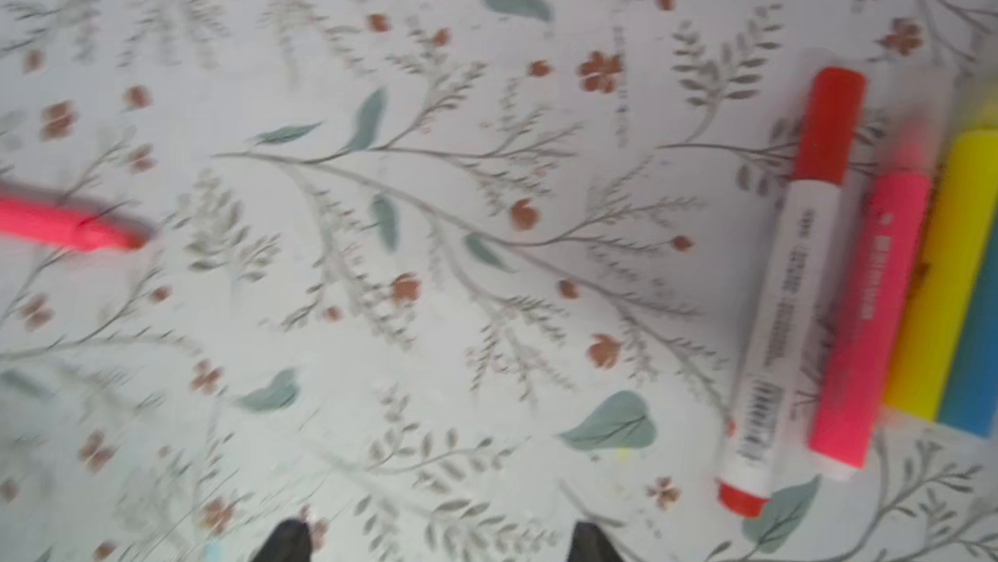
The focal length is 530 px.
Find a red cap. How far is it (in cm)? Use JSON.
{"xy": [830, 117], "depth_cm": 18.3}
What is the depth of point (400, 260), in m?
0.209
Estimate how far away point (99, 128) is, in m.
0.234
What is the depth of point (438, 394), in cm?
20.2
